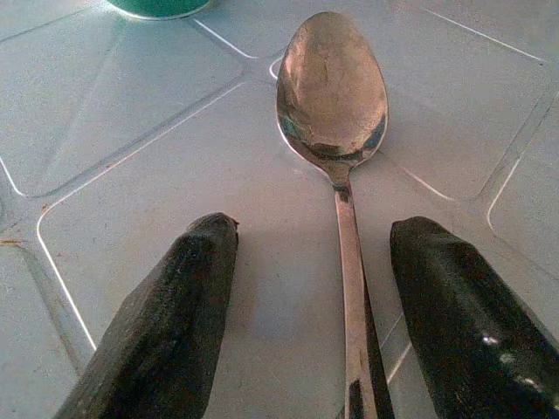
The direct distance between the polished steel spoon at <334, 113> and the surface at <181, 366> works out to 0.089 m.
The direct distance between the surface at <281, 228> and the surface at <191, 22> works out to 0.125 m.
The direct distance between the surface at <452, 229> and the surface at <499, 87> works out to 0.081 m.
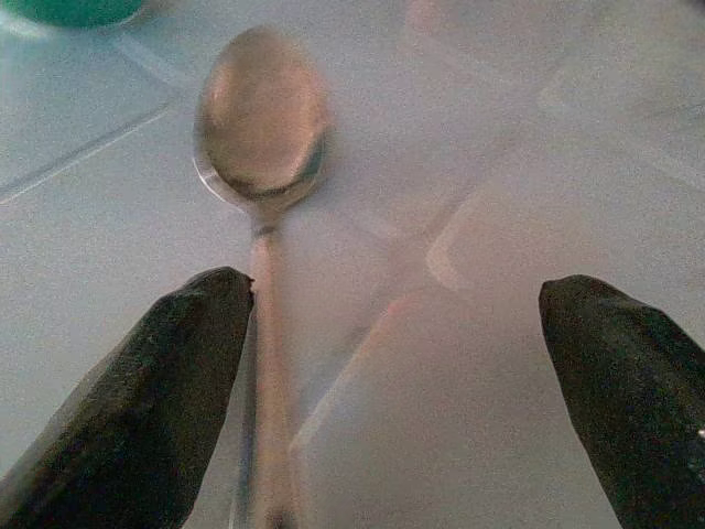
The direct distance between the surface at <24, 192> and the polished steel spoon at <261, 144> works out to 0.068 m.
The direct distance between the surface at <573, 341> and the surface at <314, 173> works out to 0.086 m.
The direct distance between the surface at <444, 449> and the surface at <588, 52> works out to 0.207 m.
